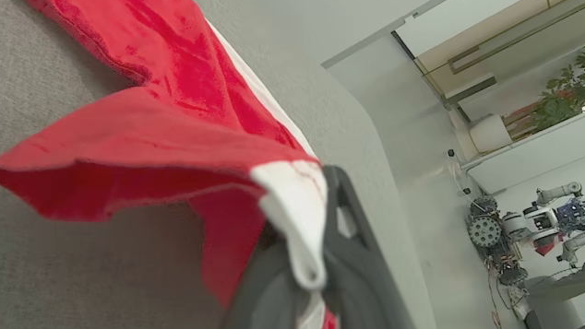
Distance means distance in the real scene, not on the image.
Point 547,59 lies at a distance from point 430,222 of about 2.23 m.
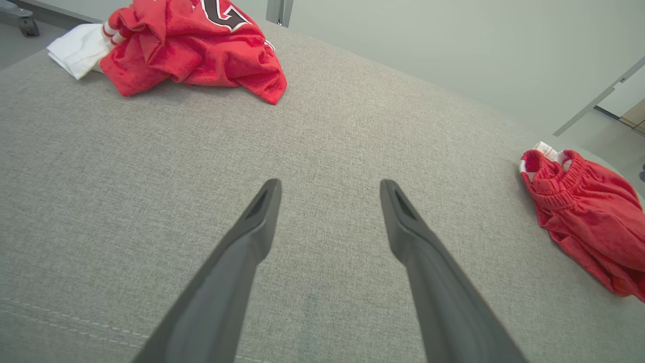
The pale wall @ 428,40 lies at a distance from point 472,129 of about 0.42 m.
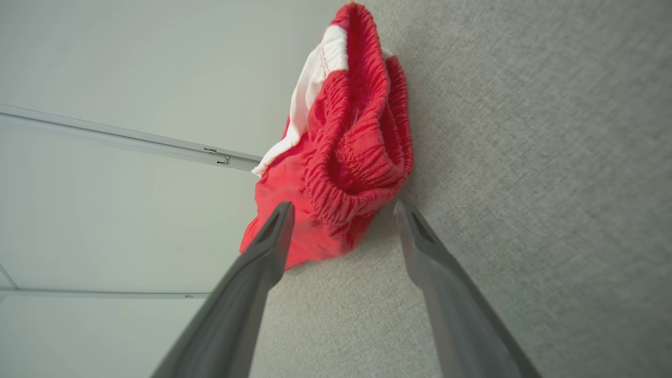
Point 546,108 lies at a distance from the stretchy waistband @ 357,153 of about 0.07 m.
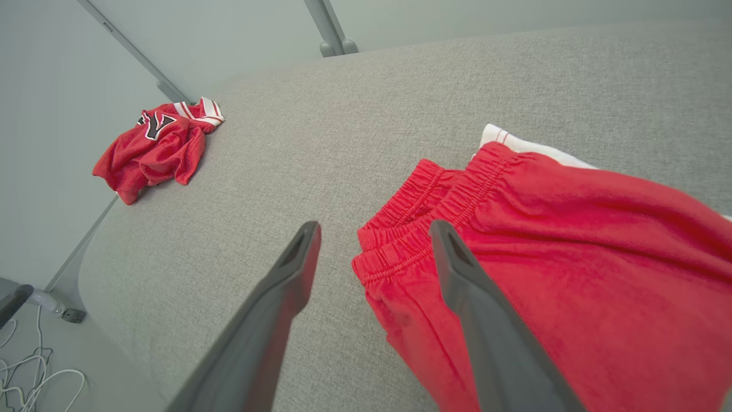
The grey metal post @ 329,29 lies at a distance from point 160,77 of about 0.85 m.
